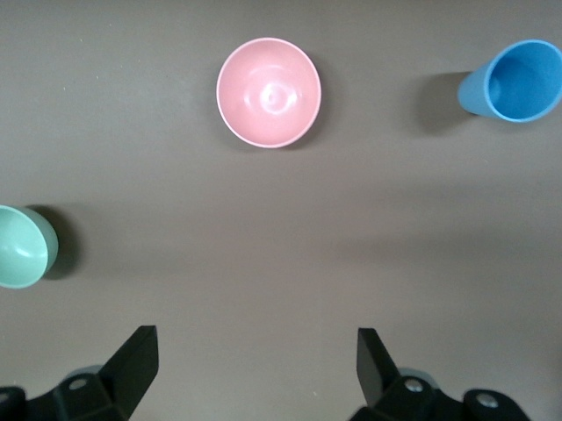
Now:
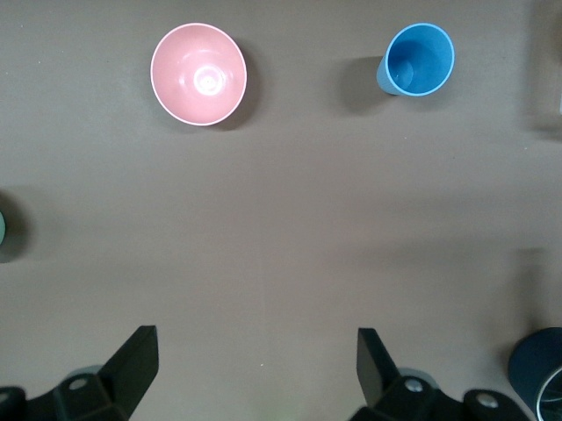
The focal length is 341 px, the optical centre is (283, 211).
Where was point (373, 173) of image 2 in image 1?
[448, 198]
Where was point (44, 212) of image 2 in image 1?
[96, 230]
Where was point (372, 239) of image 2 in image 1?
[442, 268]
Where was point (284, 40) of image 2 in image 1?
[358, 55]
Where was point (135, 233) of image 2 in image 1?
[189, 255]
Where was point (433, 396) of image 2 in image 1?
on the gripper
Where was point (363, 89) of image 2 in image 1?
[442, 108]
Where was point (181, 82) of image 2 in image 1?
[245, 99]
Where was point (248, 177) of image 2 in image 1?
[311, 200]
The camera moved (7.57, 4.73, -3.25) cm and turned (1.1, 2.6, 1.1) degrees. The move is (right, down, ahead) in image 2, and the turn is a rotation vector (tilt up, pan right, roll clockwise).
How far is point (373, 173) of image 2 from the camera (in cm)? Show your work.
In image 1: (448, 198)
Lens distortion: small
Corrected for the turn = (448, 198) rotated by (-1.1, -2.6, -1.1) degrees = (429, 202)
Shift in x = 429 - 373 = 56 px
Pixels from centre = 429 - 283 = 146 px
Depth = (focal length * move right - pixels from centre * move ahead) / shift = (341 * 7.57 - 146 * (-3.25)) / 56 = (2581.37 - (-474.5)) / 56 = 3055.87 / 56 = 54.6 cm
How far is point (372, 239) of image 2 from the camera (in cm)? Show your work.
In image 1: (442, 268)
Lens distortion: small
Corrected for the turn = (442, 268) rotated by (-1.1, -2.6, -1.1) degrees = (425, 271)
Shift in x = 425 - 372 = 53 px
Pixels from centre = 425 - 283 = 142 px
Depth = (focal length * move right - pixels from centre * move ahead) / shift = (341 * 7.57 - 142 * (-3.25)) / 53 = (2581.37 - (-461.5)) / 53 = 3042.87 / 53 = 57.4 cm
